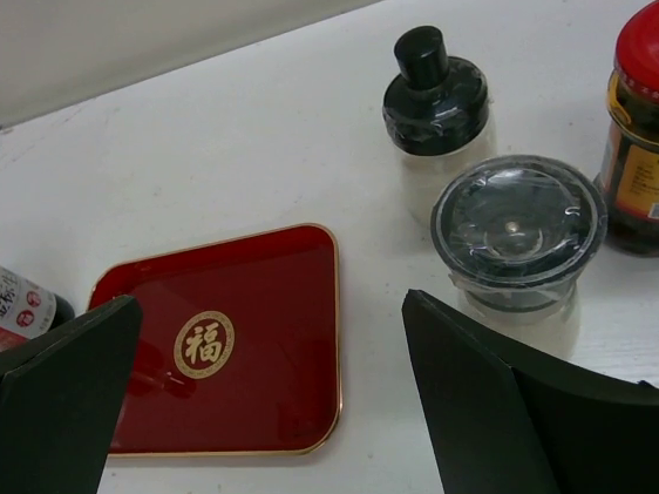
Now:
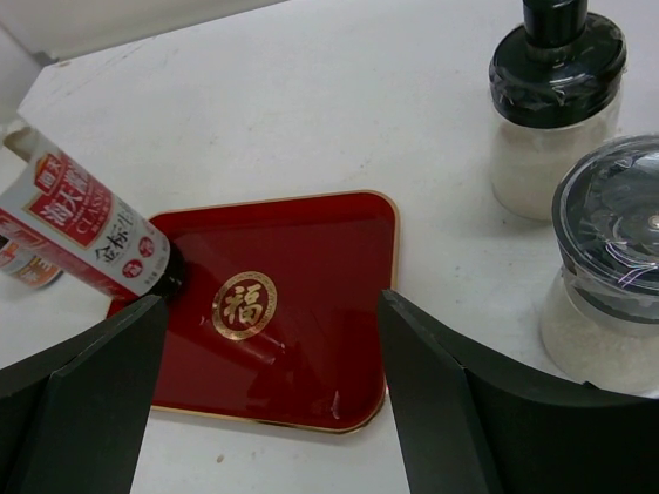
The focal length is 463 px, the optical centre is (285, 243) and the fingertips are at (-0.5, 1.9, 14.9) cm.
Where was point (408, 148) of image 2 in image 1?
[336, 181]
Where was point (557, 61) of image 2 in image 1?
[435, 99]
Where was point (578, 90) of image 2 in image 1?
[452, 122]
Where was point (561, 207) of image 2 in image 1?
[437, 223]
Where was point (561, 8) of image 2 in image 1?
[426, 58]
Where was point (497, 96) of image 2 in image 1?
[391, 132]
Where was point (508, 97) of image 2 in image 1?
[399, 133]
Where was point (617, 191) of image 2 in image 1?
[477, 205]
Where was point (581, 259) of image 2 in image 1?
[455, 266]
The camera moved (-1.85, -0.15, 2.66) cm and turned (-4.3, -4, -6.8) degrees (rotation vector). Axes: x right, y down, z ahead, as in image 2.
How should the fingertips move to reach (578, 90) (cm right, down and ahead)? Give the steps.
Match in image 1: (452, 122)
Lens distortion: small
Corrected for the turn = (452, 122) rotated by (4.3, 4, 6.8) degrees = (510, 104)
Disparity in x = 510 - 578 = -68 px
Pixels from centre = 510 - 285 = 225 px
Depth = (focal length * move right - pixels from centre * move ahead) / disparity = (463 * (-1.85) - 225 * 2.66) / (-68) = (-856.55 - 598.5) / (-68) = -1455.05 / (-68) = 21.4 cm
Right of the camera: about 13.7 cm
Down from the camera: about -7.2 cm
From the fingertips = (right, down, depth) - fingertips = (13.7, -7.2, 21.4) - (-0.5, 1.9, 14.9) = (14.2, -9.1, 6.5) cm
Between the fingers? no
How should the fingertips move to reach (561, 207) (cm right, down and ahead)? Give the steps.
Match in image 1: (437, 223)
Lens distortion: small
Corrected for the turn = (437, 223) rotated by (4.3, 4, 6.8) degrees = (478, 208)
Disparity in x = 478 - 561 = -83 px
Pixels from centre = 478 - 285 = 193 px
Depth = (focal length * move right - pixels from centre * move ahead) / disparity = (463 * (-1.85) - 193 * 2.66) / (-83) = (-856.55 - 513.38) / (-83) = -1369.93 / (-83) = 16.5 cm
Right of the camera = (x - centre x) * depth / focal length = (561 - 285) * 16.5 / 463 = 9.8 cm
Down from the camera = (y - centre y) * depth / focal length = (207 - 243) * 16.5 / 463 = -1.3 cm
From the fingertips = (right, down, depth) - fingertips = (9.8, -1.3, 16.5) - (-0.5, 1.9, 14.9) = (10.3, -3.2, 1.6) cm
Between the fingers? no
